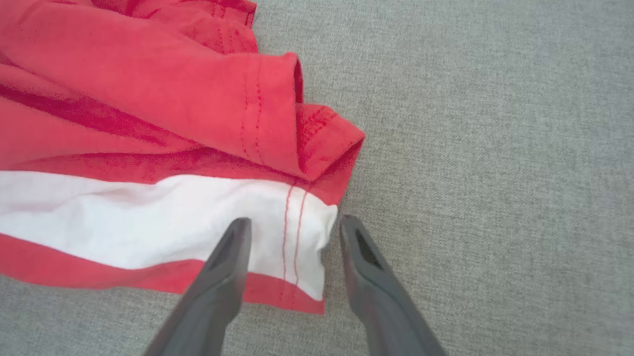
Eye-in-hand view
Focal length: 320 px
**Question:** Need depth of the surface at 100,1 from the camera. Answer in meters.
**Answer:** about 0.154 m

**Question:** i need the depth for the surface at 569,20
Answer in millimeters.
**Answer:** about 180 mm

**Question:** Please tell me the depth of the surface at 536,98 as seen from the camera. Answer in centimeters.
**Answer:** about 15.6 cm

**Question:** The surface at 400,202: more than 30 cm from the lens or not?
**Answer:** no

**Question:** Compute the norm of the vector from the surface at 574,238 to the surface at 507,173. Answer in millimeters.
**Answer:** about 36 mm

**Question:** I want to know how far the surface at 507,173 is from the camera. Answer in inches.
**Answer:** about 5.5 in

